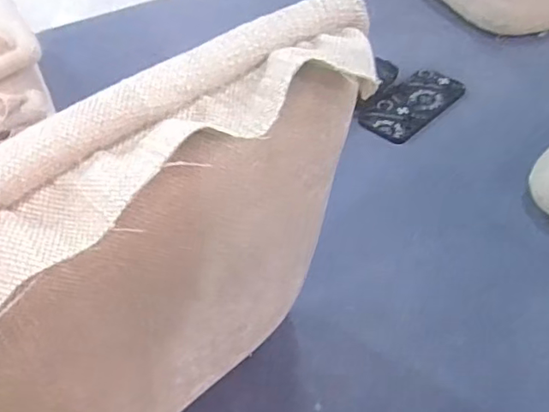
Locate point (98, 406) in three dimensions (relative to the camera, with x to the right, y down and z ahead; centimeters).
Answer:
(-10.3, 11.7, 34.4)

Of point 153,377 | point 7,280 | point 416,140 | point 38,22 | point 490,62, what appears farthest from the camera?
point 38,22

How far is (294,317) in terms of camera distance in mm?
618

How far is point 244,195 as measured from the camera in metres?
0.30

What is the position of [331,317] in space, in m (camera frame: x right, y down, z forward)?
(0.060, 0.117, 0.617)

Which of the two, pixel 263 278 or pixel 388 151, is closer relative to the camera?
pixel 263 278

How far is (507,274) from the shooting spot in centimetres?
64.7

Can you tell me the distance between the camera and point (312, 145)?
0.33m

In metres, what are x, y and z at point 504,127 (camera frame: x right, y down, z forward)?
(0.314, -0.107, 0.807)

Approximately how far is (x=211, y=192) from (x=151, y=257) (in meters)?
0.04

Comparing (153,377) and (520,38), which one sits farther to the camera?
(520,38)

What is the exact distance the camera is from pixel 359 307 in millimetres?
624

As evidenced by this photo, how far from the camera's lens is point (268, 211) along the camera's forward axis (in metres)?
0.34

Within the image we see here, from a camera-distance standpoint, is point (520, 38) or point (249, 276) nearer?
point (249, 276)

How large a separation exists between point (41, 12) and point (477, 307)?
135.4 cm

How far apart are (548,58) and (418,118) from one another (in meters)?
0.27

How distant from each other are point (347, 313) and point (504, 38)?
629 mm

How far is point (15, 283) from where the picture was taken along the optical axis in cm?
20.8

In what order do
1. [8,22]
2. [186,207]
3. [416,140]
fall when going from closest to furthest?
[186,207] < [8,22] < [416,140]

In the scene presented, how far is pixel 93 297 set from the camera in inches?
10.27

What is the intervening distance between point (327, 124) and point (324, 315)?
13.16 inches

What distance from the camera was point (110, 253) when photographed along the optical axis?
252 mm

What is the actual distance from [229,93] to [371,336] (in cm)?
38.7
